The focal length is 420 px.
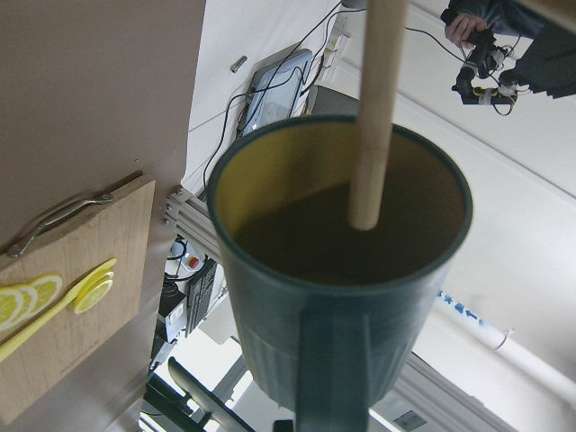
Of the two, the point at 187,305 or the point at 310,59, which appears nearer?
the point at 310,59

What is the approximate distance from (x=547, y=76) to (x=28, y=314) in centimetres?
99.8

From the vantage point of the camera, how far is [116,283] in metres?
0.587

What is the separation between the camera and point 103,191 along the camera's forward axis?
46.5 centimetres

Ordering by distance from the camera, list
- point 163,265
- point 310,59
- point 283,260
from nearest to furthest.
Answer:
point 283,260 < point 163,265 < point 310,59

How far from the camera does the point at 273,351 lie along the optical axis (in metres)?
0.123

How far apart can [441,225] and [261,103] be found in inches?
31.31

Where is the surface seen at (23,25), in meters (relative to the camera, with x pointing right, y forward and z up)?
(-0.178, 0.279, 0.130)

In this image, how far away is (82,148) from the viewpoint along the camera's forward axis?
0.397 metres

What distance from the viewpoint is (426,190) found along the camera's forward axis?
13.8 centimetres

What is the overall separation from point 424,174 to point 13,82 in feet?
0.985

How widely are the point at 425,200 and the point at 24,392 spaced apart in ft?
2.026

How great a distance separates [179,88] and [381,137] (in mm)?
405

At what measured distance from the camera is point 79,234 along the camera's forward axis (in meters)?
0.444

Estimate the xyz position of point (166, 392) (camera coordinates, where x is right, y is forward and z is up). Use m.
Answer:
(-0.374, 1.287, -0.536)

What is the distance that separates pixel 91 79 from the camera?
0.357m

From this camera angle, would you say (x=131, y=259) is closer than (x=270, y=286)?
No

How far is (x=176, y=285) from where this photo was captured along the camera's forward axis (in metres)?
1.058

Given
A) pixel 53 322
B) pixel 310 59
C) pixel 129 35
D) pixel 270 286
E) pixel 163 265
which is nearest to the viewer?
pixel 270 286

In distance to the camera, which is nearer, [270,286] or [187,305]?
[270,286]

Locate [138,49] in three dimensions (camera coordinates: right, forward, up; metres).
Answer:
(-0.138, 0.384, 0.155)

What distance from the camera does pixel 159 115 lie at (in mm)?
472

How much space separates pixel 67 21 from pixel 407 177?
11.41 inches
